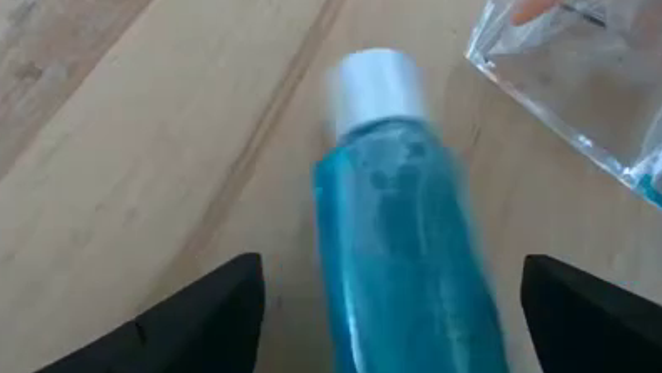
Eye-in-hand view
The z-distance from the camera to pixel (320, 223) is 10 cm.
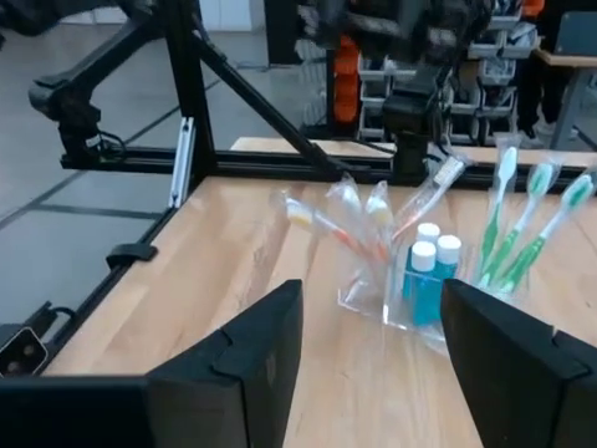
The z-distance from the camera to pixel (569, 281) is 45 cm.
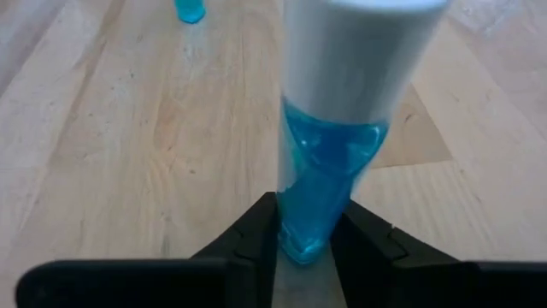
The z-distance from the camera to pixel (15, 162) is 13 cm.
